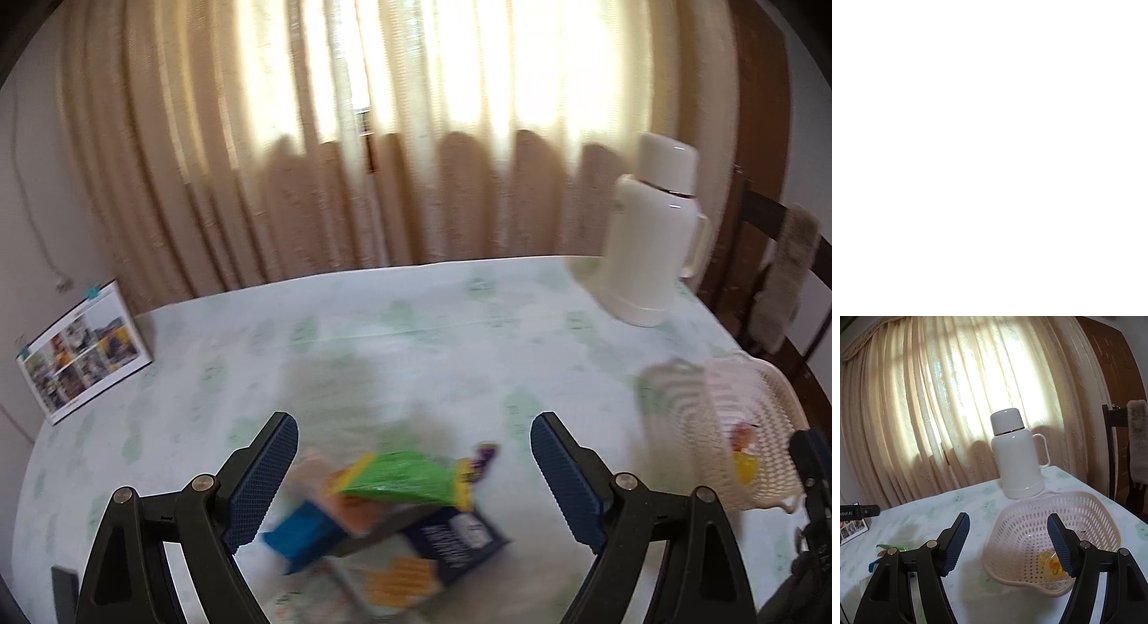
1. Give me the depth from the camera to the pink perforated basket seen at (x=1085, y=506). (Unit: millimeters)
Around 204 millimeters.
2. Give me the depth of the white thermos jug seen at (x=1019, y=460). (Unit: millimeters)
Around 379 millimeters.
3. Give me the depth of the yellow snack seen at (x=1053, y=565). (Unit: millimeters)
Around 145 millimeters.
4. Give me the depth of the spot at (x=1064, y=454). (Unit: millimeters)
Around 980 millimeters.
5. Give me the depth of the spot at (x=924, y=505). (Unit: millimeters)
Around 524 millimeters.
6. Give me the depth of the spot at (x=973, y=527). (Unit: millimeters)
Around 336 millimeters.
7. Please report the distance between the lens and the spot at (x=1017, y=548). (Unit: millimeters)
Around 219 millimeters.
